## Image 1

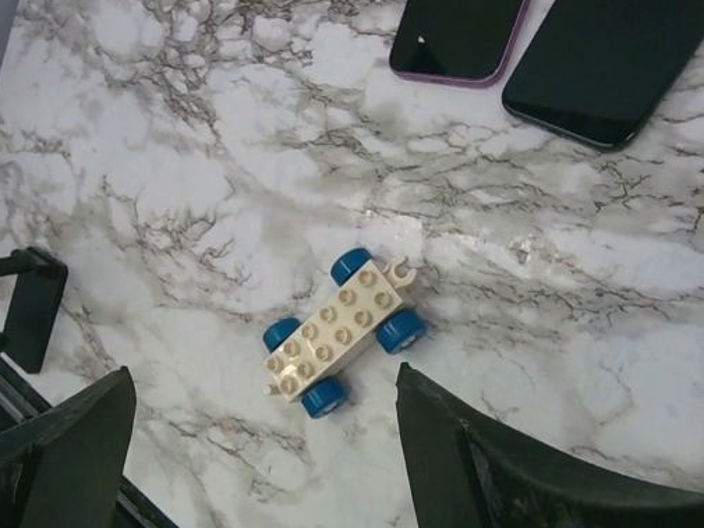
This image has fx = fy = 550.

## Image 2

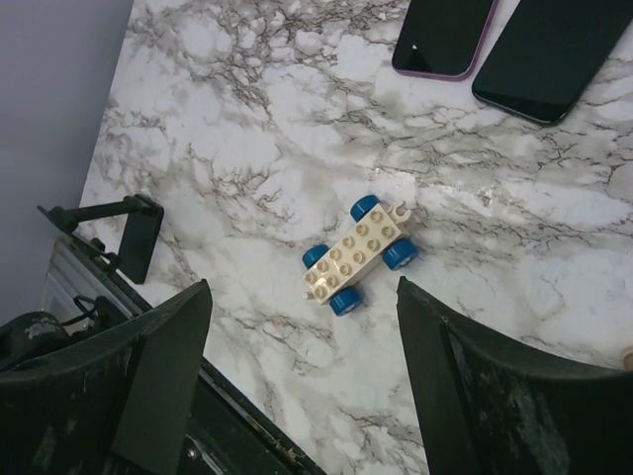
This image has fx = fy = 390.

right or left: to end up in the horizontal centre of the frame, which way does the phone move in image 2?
left
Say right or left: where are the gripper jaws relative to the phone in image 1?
left
